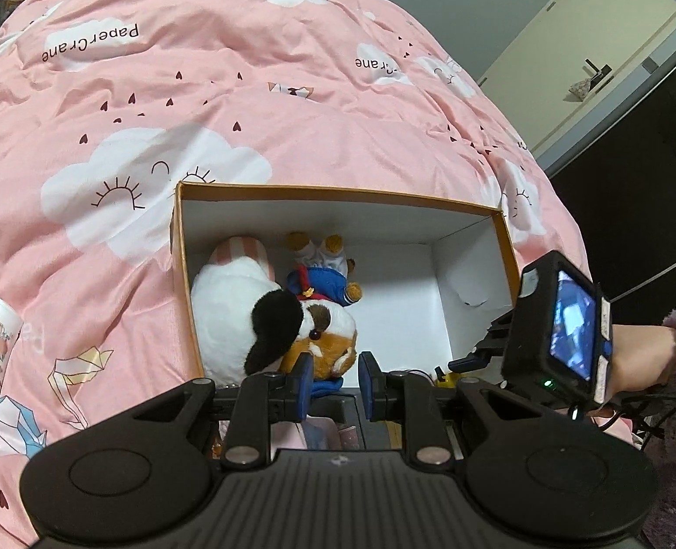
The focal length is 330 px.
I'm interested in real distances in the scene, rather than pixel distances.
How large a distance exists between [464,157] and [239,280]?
45.5cm

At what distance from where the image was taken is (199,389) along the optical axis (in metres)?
0.087

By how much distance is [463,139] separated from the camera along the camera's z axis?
1.952 ft

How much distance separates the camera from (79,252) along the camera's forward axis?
243mm

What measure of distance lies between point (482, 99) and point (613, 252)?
1.369 m

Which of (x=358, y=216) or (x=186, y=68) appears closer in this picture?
(x=358, y=216)

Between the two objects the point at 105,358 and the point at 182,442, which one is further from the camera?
the point at 105,358

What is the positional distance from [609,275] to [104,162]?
7.076ft

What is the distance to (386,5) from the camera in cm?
83.8

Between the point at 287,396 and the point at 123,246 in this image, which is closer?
the point at 287,396

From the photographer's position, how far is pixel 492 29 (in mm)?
1637

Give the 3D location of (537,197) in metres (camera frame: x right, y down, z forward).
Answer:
(0.344, -0.135, 0.478)

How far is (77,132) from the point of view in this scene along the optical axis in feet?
0.819

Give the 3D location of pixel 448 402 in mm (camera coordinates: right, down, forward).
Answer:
(33, 38, 89)

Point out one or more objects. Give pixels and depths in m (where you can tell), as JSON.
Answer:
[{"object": "cabinet", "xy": [598, 56]}, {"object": "pink quilt", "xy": [206, 101], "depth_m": 0.372}, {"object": "open cardboard box", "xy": [337, 194], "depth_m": 0.224}]

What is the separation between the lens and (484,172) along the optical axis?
0.493 m

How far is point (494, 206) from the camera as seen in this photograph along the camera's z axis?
0.479m

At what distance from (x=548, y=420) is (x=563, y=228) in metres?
0.550
